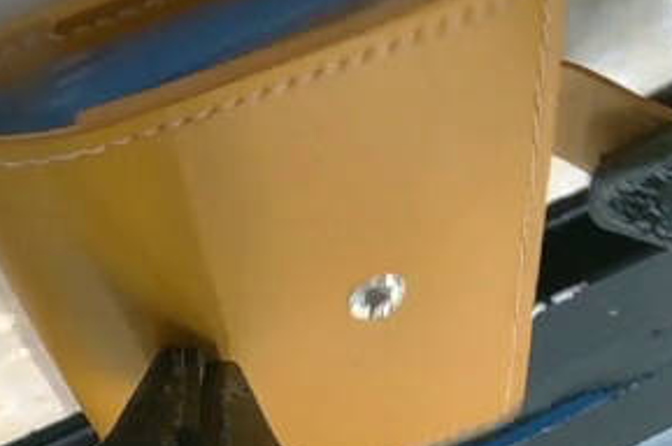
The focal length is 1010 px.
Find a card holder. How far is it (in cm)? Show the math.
Pixel: (277, 210)
Opposite edges: (28, 313), (556, 100)
Size in pixels = √((556 - 28)² + (313 - 100)²) = 569 px
Physical size ≈ 7.6 cm
Depth = focal length × physical size / size in pixels = 1010 × 7.6 / 569 = 13.5 cm
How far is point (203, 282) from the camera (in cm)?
13.8
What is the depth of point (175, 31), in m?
0.123
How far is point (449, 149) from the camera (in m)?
0.133
